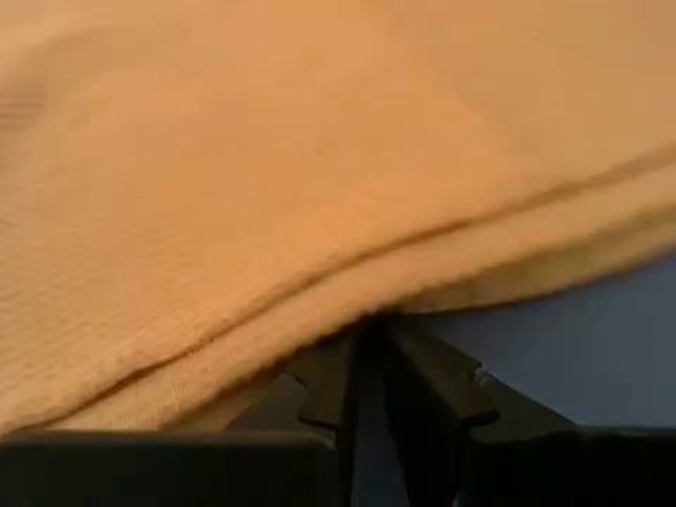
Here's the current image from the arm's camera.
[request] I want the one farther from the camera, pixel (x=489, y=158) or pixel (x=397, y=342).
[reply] Pixel (x=489, y=158).
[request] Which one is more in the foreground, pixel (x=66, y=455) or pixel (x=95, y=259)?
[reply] Pixel (x=66, y=455).
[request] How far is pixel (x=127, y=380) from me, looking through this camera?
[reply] 0.092 m.
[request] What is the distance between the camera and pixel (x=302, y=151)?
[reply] 0.112 m.
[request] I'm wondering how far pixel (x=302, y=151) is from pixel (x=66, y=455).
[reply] 0.089 m.
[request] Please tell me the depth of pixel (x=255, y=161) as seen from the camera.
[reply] 0.111 m.
